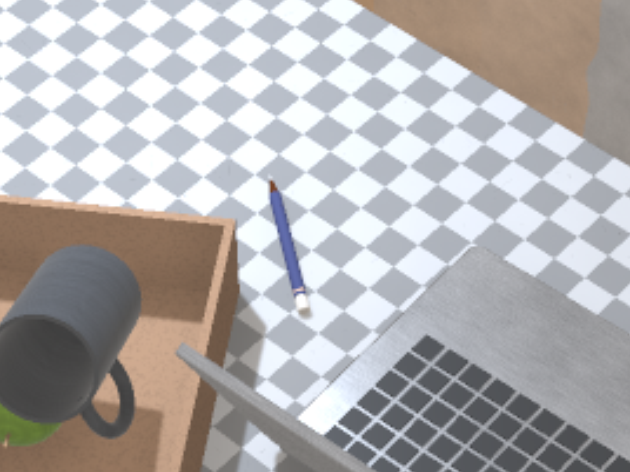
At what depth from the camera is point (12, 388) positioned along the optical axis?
57.26 inches

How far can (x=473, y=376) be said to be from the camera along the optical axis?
1.559 metres

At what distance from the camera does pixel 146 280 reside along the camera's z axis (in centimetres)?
162.0

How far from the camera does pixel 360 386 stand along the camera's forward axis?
1.556m

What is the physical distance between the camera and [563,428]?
1.534 m

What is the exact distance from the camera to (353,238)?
1.654 metres

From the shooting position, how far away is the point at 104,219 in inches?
62.10

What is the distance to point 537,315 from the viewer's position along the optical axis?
5.226ft

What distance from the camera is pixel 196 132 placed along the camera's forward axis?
1.720 meters
